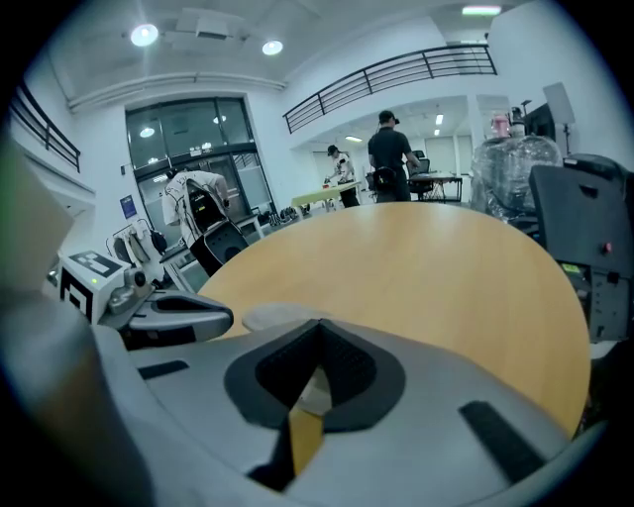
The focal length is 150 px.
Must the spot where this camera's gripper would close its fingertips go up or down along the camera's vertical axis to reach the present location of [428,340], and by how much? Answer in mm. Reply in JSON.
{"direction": "down", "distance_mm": 59}

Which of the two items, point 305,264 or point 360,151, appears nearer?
point 305,264

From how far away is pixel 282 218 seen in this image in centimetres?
471.2

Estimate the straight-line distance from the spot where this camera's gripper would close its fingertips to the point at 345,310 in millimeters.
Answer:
135

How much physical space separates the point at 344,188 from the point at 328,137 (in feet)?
11.334

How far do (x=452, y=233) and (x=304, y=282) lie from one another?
0.413m

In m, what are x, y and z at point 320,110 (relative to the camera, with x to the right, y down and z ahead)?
(0.025, -4.124, 3.510)

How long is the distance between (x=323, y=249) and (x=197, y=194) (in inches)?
47.60

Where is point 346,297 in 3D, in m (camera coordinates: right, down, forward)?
(0.046, 0.084, 0.249)

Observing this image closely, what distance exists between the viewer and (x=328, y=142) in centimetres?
484.9

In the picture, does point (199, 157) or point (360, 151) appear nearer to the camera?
point (199, 157)

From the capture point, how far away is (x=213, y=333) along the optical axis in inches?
4.56

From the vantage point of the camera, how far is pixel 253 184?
14.436ft

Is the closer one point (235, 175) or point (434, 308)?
point (434, 308)

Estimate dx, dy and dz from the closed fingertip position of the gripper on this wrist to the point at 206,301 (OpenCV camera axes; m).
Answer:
(-0.119, 0.006, 0.032)

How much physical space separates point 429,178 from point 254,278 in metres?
2.382

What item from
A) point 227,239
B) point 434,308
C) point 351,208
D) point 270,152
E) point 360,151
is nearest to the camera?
point 434,308

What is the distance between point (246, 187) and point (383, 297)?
5110 millimetres

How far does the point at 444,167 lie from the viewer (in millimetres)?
4416

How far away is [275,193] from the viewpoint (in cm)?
467.1

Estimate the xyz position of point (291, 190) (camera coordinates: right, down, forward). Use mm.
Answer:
(-991, -2078, 5079)

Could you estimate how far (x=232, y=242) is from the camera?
1212 millimetres

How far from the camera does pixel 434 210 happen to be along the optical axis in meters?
0.505

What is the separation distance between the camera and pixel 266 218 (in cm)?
479.9

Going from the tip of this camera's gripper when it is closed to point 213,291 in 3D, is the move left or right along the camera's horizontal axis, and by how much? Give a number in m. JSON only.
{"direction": "left", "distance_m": 0.295}

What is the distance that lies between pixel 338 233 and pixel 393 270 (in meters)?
0.278

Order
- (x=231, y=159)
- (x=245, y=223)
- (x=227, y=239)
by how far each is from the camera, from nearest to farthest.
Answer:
(x=227, y=239), (x=245, y=223), (x=231, y=159)
